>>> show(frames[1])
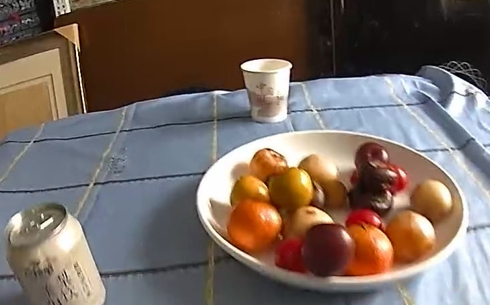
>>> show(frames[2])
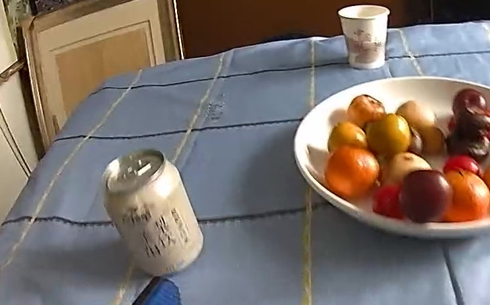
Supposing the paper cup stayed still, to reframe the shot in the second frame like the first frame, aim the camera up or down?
Up.
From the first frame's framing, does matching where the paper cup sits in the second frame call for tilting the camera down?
Yes.
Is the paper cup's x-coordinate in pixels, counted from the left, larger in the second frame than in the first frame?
Yes.
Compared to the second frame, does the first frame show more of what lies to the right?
Yes.
